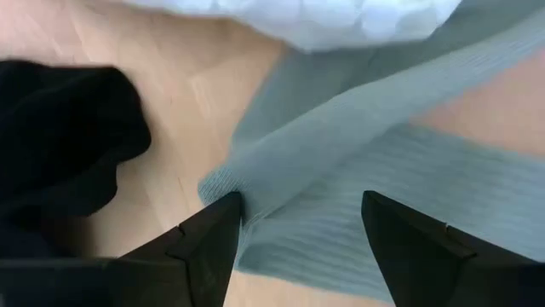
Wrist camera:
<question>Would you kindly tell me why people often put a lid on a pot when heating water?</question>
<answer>A lid traps heat and steam, so the water comes to a boil faster.</answer>
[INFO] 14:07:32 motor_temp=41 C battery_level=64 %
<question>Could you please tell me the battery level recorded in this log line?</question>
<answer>64 %</answer>
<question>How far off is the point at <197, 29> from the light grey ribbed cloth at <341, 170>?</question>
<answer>9.4 centimeters</answer>
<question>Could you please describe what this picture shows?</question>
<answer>A dark two-fingered gripper is positioned over a crumpled, ribbed grey-green cloth on a light wooden-looking surface, with a black fabric item to the left and something white and bumpy at the top.</answer>
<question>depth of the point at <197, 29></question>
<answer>12.8 centimeters</answer>
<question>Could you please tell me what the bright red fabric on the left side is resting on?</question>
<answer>The fabric on the left is actually black, and it is resting on a light wooden-looking surface.</answer>
